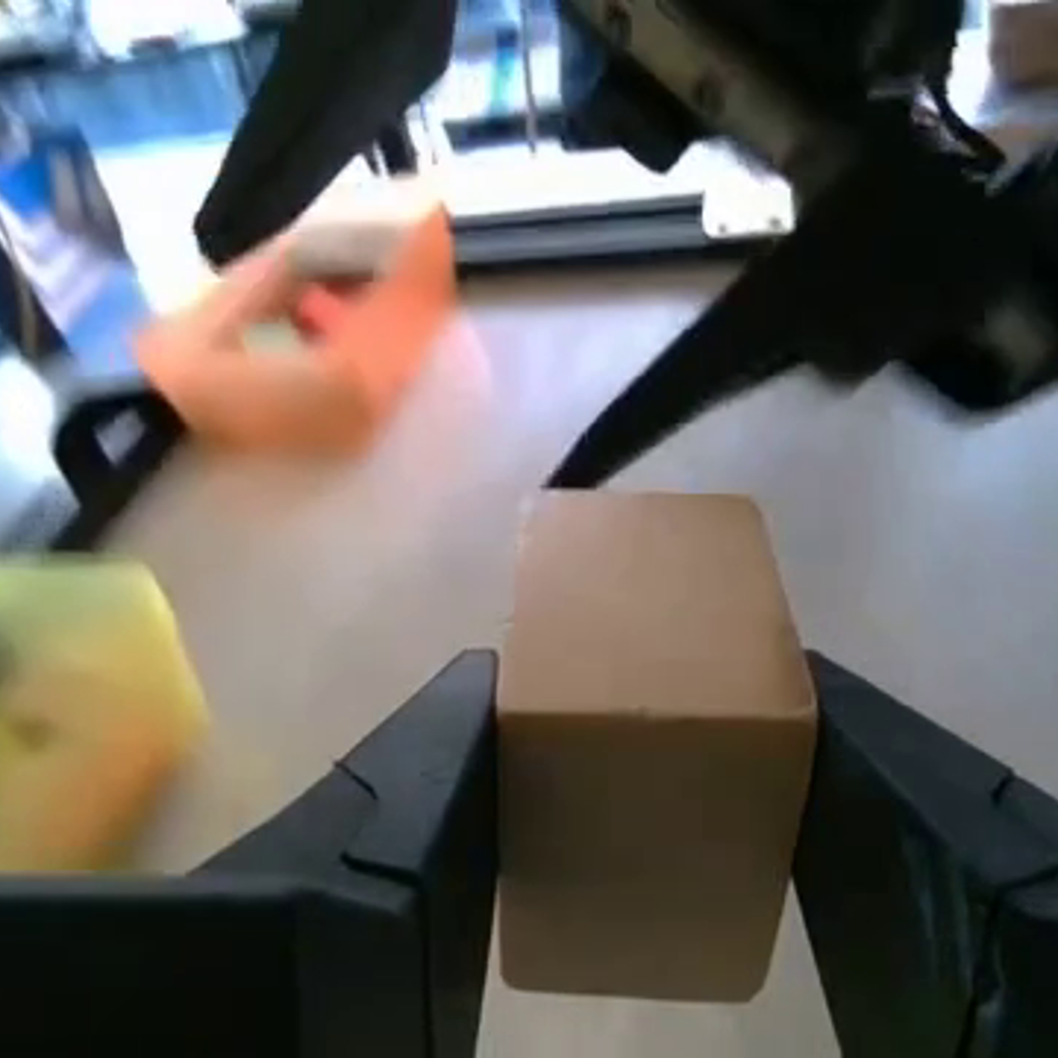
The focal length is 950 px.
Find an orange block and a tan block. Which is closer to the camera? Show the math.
Orange block: pixel (301, 401), depth: about 48.0 cm
Tan block: pixel (653, 695), depth: about 8.7 cm
Compare the depths: 8.7 < 48.0
Closer: tan block
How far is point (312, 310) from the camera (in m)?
0.571
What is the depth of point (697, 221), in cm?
57.2
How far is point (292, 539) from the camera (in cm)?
45.2
